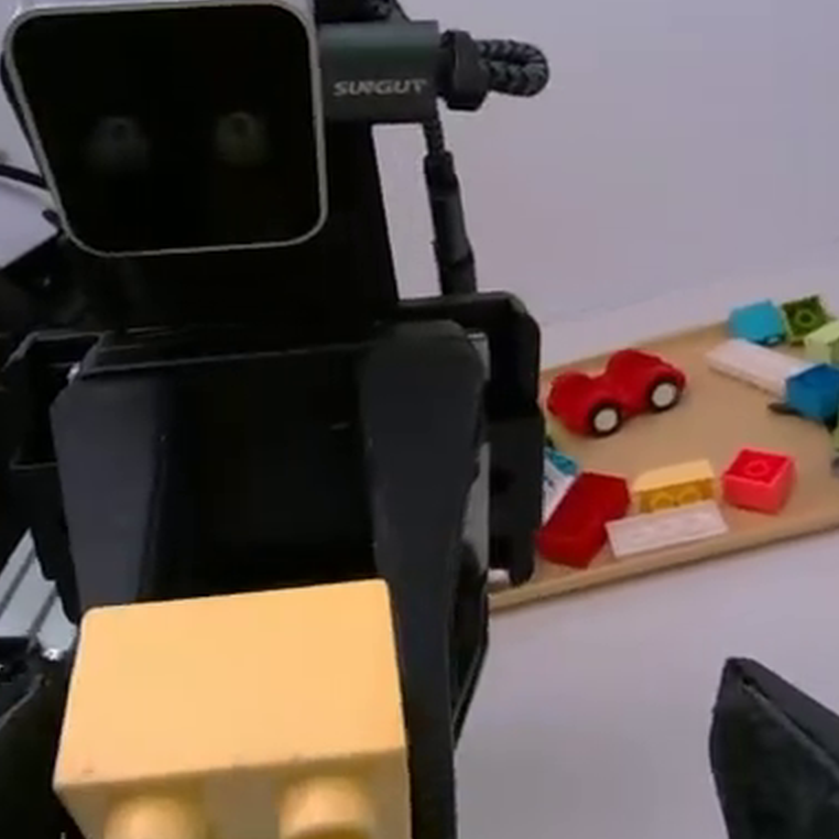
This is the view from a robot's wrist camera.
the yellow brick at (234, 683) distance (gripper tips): 0.8 inches
